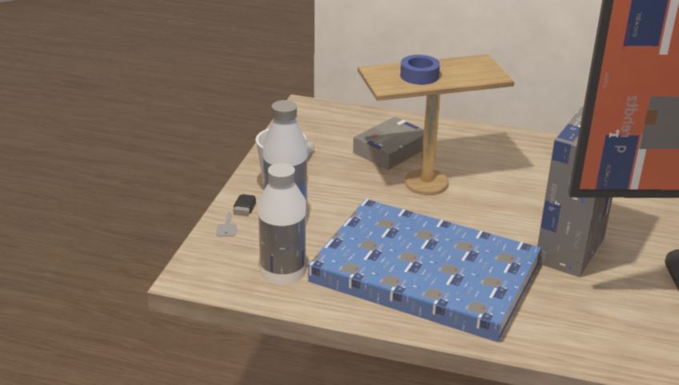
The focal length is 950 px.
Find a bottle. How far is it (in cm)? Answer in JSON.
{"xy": [282, 227], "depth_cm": 107.9}
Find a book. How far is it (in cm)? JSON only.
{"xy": [427, 268], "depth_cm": 111.3}
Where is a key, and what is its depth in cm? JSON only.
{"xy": [227, 228], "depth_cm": 121.3}
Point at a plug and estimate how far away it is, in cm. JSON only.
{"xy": [244, 204], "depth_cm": 124.4}
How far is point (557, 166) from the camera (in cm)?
109.0
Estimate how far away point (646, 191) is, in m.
1.031
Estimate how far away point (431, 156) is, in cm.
128.5
